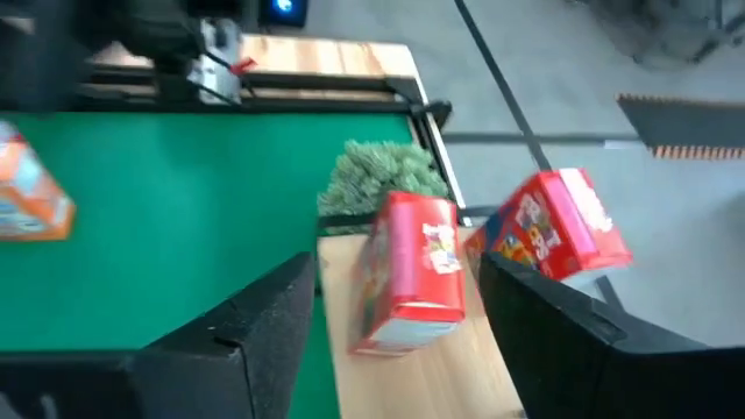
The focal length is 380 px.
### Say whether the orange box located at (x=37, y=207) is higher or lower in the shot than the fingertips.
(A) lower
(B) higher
(B)

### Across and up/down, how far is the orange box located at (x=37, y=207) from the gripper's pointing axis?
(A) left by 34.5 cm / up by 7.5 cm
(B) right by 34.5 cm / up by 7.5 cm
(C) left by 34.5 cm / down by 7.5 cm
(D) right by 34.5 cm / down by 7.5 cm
(C)

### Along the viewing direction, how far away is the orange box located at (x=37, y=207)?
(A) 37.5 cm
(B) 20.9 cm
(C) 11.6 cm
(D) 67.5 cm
(A)

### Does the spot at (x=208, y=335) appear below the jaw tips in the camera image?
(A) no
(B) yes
(B)

